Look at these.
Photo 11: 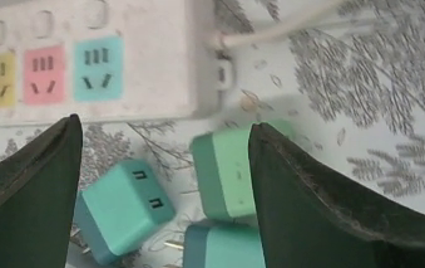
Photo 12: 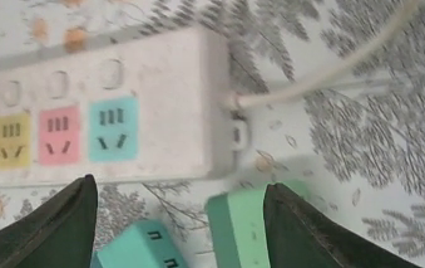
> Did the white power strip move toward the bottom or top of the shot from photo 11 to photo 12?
bottom
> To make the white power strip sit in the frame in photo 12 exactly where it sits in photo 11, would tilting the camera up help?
no
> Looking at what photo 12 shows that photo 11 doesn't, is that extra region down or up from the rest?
up
